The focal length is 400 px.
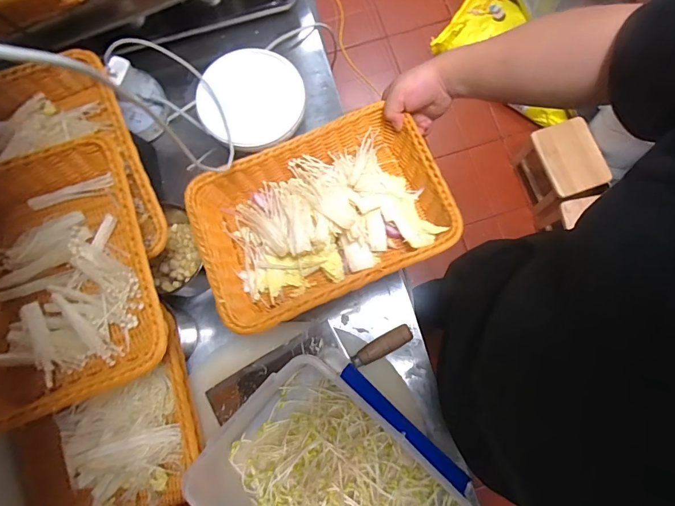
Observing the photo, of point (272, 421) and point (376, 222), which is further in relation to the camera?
point (272, 421)

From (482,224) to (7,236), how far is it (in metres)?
1.430

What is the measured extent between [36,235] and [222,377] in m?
0.337

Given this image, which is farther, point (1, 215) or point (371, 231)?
point (1, 215)

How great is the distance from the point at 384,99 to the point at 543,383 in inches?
17.49

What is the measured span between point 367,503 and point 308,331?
0.884 ft

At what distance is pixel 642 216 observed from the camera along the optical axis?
0.258m

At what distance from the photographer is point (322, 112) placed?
32.62 inches

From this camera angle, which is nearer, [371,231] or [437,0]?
[371,231]

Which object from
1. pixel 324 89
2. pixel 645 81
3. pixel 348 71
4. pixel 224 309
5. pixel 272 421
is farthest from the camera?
pixel 348 71

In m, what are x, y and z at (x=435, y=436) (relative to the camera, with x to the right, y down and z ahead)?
(0.171, 0.315, 0.671)

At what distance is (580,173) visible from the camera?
1346mm

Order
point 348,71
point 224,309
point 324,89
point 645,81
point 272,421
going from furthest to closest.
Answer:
point 348,71
point 324,89
point 272,421
point 224,309
point 645,81

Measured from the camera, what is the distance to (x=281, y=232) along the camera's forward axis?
0.586 meters

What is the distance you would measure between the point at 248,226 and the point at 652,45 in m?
0.526

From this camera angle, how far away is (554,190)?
1.378m

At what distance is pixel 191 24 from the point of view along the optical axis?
0.856 meters

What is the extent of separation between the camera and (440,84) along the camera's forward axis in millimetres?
553

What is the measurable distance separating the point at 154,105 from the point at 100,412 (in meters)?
0.533

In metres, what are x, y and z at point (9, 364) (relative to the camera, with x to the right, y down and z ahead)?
(-0.413, 0.142, 0.558)

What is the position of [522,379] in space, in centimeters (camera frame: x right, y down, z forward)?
(17.8, 12.2, 36.7)

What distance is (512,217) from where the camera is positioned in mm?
1564

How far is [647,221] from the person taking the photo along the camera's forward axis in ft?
0.827
